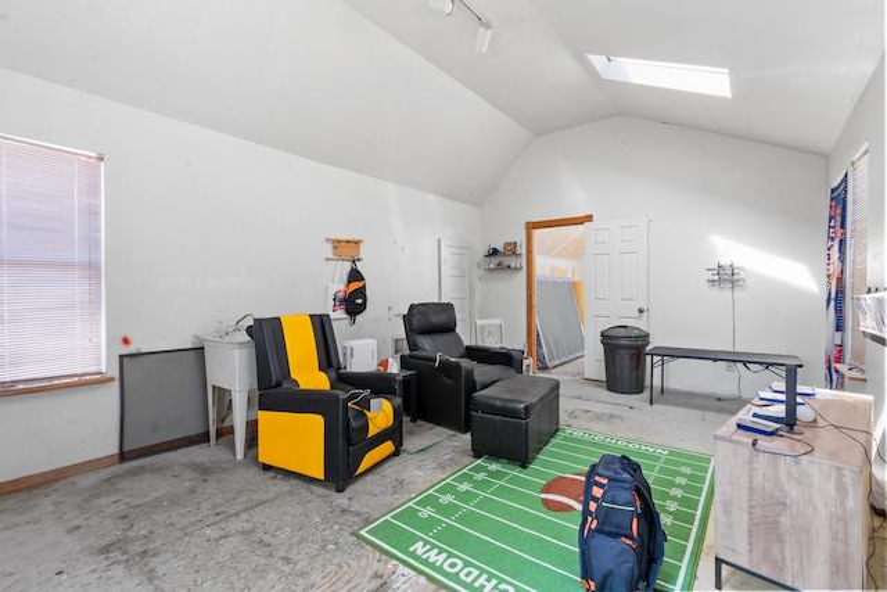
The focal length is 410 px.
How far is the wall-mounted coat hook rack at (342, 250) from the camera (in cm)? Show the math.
Edge pixels: (326, 240), (363, 241)
Real size ≈ 40.9 cm
Size in pixels = √((363 - 326)² + (241 - 240)²) = 37 px
Depth = focal length · real size / size in pixels = 410 · 40.9 / 37 = 453.2 cm
